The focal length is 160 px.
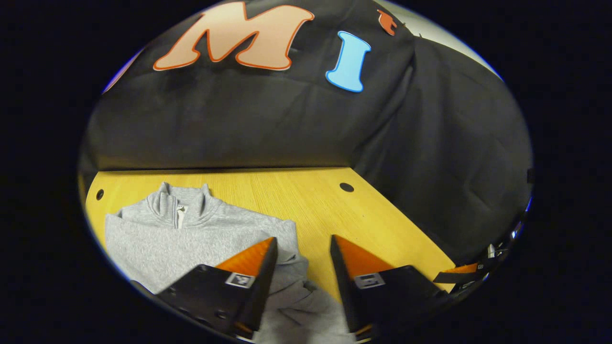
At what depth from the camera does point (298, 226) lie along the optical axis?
28.9 centimetres

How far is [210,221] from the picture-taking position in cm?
21.9

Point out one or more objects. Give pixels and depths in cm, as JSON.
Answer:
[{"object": "grey sweatshirt", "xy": [191, 234], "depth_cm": 18.6}, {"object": "bunched sleeve", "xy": [291, 286], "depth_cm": 15.1}, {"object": "yellow wooden table", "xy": [306, 200], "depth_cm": 36.5}]

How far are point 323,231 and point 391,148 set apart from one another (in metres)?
0.506

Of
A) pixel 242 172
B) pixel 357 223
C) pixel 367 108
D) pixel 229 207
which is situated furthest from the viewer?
pixel 367 108

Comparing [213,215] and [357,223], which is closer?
[213,215]

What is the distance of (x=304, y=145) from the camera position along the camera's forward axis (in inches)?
17.36

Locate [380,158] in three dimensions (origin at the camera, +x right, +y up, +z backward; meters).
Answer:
(0.331, 0.086, -0.620)

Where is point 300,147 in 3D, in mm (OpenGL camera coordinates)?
(-18, 93, -438)

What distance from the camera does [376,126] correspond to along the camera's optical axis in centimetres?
52.4

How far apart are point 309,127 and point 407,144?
41.2 cm

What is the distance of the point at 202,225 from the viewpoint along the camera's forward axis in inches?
8.18

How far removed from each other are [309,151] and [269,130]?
0.147 m

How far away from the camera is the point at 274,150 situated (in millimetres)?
406

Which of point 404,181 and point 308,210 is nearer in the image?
point 308,210

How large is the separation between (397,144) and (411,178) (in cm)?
17.5

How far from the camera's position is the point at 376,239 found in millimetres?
297

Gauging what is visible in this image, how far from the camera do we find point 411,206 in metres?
0.552
